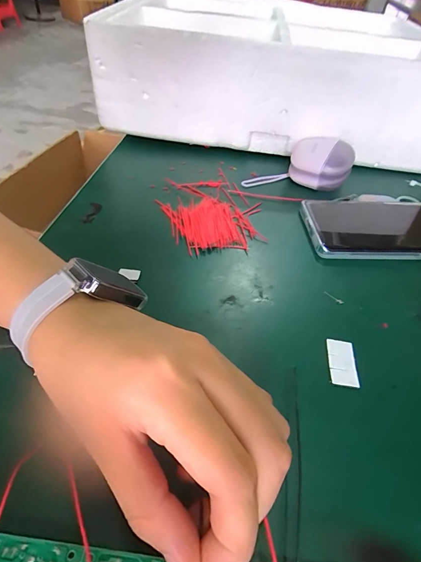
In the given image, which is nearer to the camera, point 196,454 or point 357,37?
point 196,454

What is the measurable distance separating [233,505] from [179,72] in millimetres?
354

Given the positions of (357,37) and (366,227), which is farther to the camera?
(357,37)

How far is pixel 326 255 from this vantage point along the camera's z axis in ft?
0.865

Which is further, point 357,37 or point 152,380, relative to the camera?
point 357,37

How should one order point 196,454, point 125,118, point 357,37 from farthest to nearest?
point 357,37 → point 125,118 → point 196,454

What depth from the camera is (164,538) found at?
0.360 feet

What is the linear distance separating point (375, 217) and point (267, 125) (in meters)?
0.146

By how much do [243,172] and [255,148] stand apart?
0.044 m

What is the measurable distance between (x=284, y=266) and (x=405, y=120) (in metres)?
0.214

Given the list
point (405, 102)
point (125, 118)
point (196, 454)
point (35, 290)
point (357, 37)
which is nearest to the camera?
point (196, 454)

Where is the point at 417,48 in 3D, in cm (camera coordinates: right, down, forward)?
(25.5, -28.7, 41.0)

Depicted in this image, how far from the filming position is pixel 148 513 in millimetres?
112

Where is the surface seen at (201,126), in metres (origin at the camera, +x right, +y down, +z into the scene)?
(-0.010, -0.170, 0.362)

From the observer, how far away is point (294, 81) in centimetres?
30.7

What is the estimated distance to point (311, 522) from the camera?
0.144 metres

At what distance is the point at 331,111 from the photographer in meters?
0.331

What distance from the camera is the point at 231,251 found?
0.863 ft

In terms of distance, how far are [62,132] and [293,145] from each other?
191.1 centimetres

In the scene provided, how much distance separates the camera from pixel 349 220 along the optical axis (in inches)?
13.36

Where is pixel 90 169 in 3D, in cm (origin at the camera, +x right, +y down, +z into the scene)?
(-36.0, -33.4, 98.3)

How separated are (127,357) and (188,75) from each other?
0.311 metres

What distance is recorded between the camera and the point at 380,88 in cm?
31.1
